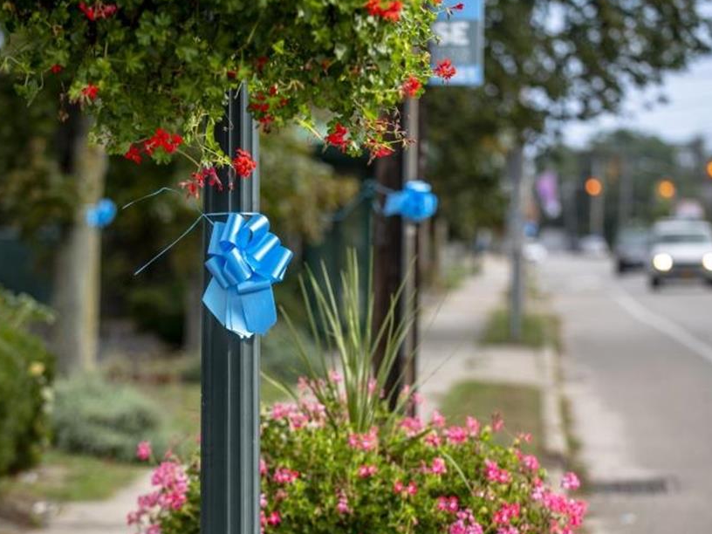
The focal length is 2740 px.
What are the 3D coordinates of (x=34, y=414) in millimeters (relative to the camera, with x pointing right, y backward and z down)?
(-2050, -17480, 937)

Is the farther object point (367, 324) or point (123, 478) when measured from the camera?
point (123, 478)

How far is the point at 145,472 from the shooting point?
2049 cm

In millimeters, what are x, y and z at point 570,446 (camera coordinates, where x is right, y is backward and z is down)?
(1822, -23339, 1525)

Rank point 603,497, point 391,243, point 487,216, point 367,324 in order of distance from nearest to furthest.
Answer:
point 367,324 < point 391,243 < point 603,497 < point 487,216

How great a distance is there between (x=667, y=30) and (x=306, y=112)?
27384mm

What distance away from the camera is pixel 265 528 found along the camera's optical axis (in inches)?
368

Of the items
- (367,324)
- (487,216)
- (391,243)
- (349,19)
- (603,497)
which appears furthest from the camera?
(487,216)

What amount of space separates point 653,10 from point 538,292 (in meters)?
45.5

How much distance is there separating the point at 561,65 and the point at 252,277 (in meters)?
28.2

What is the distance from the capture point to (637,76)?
116 ft

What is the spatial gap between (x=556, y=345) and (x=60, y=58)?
119 ft

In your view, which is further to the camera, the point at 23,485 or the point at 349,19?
the point at 23,485

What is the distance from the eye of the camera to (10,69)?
6.86m

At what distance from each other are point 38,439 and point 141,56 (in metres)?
11.5

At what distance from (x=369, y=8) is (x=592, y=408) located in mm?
22080

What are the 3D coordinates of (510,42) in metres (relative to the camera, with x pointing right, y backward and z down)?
(1.86, -33.14, -2.71)

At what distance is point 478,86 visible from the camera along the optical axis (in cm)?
3375

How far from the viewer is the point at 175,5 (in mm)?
6451

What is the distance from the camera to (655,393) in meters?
30.1

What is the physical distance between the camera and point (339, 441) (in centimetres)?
974

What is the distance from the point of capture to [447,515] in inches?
362

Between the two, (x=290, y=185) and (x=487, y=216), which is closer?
(x=290, y=185)
